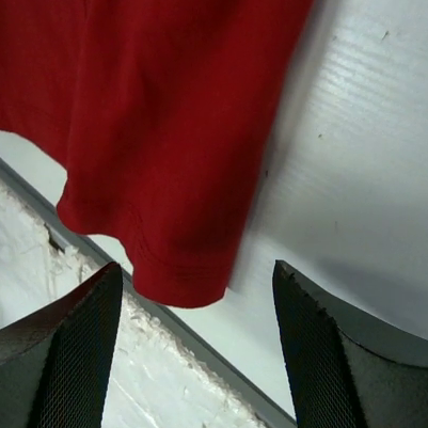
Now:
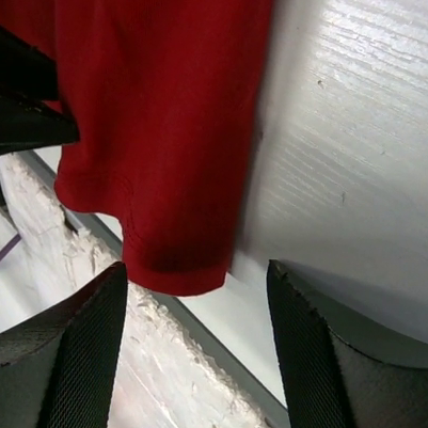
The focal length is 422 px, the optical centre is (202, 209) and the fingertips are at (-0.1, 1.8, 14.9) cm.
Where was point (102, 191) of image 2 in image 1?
[108, 216]
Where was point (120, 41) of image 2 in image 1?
[147, 91]
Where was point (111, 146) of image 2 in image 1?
[125, 177]
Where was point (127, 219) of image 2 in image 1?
[134, 241]
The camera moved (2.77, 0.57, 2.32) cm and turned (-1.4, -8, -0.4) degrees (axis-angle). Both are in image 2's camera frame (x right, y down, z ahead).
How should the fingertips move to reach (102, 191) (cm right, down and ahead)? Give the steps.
In image 1: (108, 216)
Lens distortion: small
Corrected for the turn = (108, 216) rotated by (1.4, 8, 0.4) degrees = (168, 205)
Parallax in x = 168 - 102 = 66 px
Pixels from centre = 168 - 202 = -34 px
Depth = (focal length × move right - pixels from centre × move ahead) / parallax = (422 × 2.77 - (-34) × 2.32) / 66 = (1168.94 - (-78.88)) / 66 = 1247.82 / 66 = 18.9 cm
Right of the camera = (x - centre x) × depth / focal length = (102 - 202) × 18.9 / 422 = -4.5 cm
Down from the camera = (y - centre y) × depth / focal length = (191 - 209) × 18.9 / 422 = -0.8 cm
From the fingertips = (right, down, depth) - fingertips = (-4.5, -0.8, 18.9) - (-0.1, 1.8, 14.9) = (-4.4, -2.6, 4.0) cm
Between the fingers? no
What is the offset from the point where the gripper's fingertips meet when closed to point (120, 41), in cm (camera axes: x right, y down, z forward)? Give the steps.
In image 1: (147, 91)
Lens distortion: small
Corrected for the turn = (147, 91) rotated by (1.4, 8, 0.4) degrees = (207, 81)
Parallax in x = 207 - 120 = 87 px
Pixels from centre = 207 - 202 = 5 px
Depth = (focal length × move right - pixels from centre × move ahead) / parallax = (422 × 2.77 - 5 × 2.32) / 87 = (1168.94 - 11.6) / 87 = 1157.34 / 87 = 13.3 cm
Right of the camera = (x - centre x) × depth / focal length = (120 - 202) × 13.3 / 422 = -2.6 cm
Down from the camera = (y - centre y) × depth / focal length = (41 - 209) × 13.3 / 422 = -5.3 cm
From the fingertips = (right, down, depth) - fingertips = (-2.6, -5.3, 13.3) - (-0.1, 1.8, 14.9) = (-2.5, -7.1, -1.6) cm
Between the fingers? no
